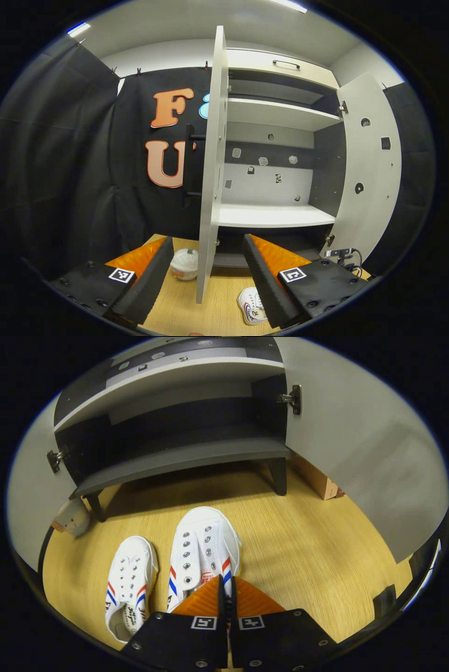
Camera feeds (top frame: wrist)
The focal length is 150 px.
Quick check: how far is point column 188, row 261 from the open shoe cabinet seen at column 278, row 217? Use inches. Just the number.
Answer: 15
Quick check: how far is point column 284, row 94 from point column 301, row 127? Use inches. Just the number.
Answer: 8
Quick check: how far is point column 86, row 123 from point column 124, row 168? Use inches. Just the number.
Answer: 17
